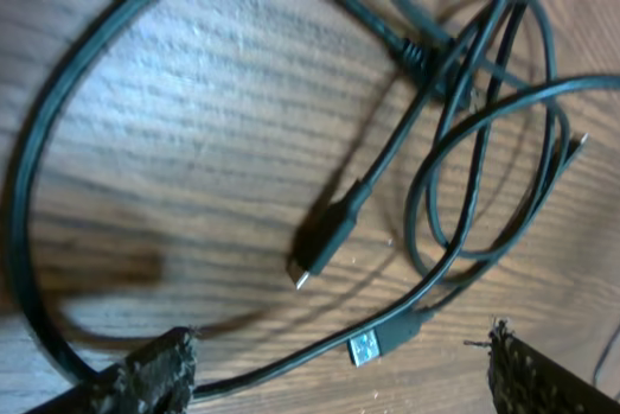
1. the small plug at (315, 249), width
1.0 cm
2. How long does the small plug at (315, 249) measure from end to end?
4.2 cm
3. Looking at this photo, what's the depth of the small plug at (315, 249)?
12.9 cm
